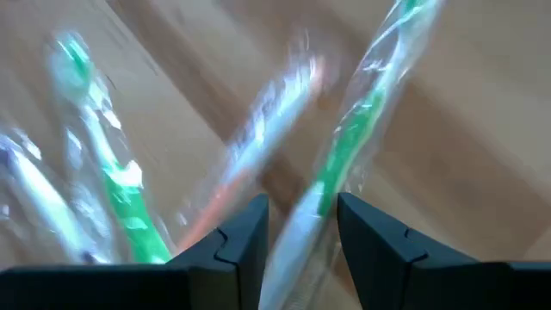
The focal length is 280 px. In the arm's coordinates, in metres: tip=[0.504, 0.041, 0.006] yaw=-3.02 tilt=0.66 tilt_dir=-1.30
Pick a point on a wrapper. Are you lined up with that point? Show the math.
Wrapper: pixel (399, 43)
Going straight down, the gripper lands at: (308, 202)
Offset right in the image ≈ 0.046 m
Offset up in the image ≈ 0.076 m
Image right, in the arm's axes = (cos(yaw), sin(yaw)) = (cos(-3.02), sin(-3.02)) = (-0.993, -0.121)
Image up, in the arm's axes = (-sin(yaw), cos(yaw)) = (0.121, -0.993)
Move = offset right × image right + offset up × image up = 0.046 × (-0.993, -0.121) + 0.076 × (0.121, -0.993) = (-0.036, -0.081) m
Target = tip + move = (0.504, 0.041) + (-0.036, -0.081) = (0.468, -0.040) m
Length of the move = √((-0.036)² + (-0.081)²) = 0.089 m
Lined up (within 0.02 m)? 0.089 ≥ 0.02, so no
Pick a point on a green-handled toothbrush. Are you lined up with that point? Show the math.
Green-handled toothbrush: pixel (81, 87)
Going straight down, the gripper lands at: (308, 202)
Offset right in the image ≈ -0.109 m
Offset up in the image ≈ 0.057 m
Image right, in the arm's axes = (cos(yaw), sin(yaw)) = (cos(-3.02), sin(-3.02)) = (-0.993, -0.121)
Image up, in the arm's axes = (-sin(yaw), cos(yaw)) = (0.121, -0.993)
Move = offset right × image right + offset up × image up = -0.109 × (-0.993, -0.121) + 0.057 × (0.121, -0.993) = (0.115, -0.043) m
Target = tip + move = (0.504, 0.041) + (0.115, -0.043) = (0.619, -0.002) m
Length of the move = √(0.115² + (-0.043)²) = 0.123 m
Lined up (within 0.02 m)? 0.123 ≥ 0.02, so no
